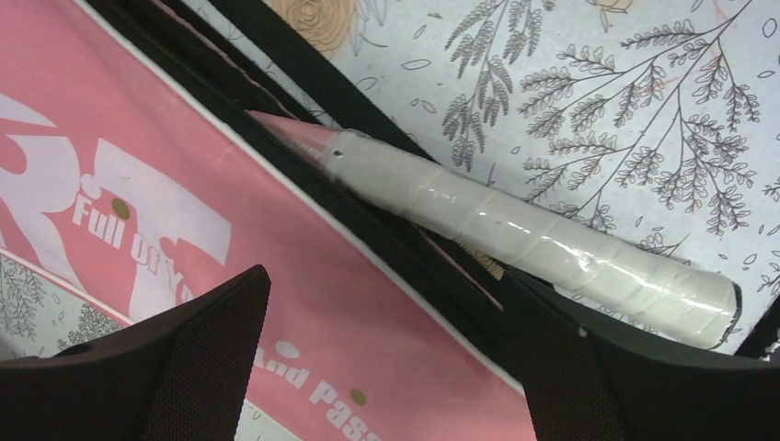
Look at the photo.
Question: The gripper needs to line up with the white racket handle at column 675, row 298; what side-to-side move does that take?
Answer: 107 mm right

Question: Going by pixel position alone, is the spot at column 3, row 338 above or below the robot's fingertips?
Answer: below

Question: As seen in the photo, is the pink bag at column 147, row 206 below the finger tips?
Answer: no

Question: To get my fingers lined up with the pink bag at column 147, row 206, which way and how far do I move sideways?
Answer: 115 mm left

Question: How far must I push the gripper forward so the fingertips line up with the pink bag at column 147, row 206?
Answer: approx. 45 mm

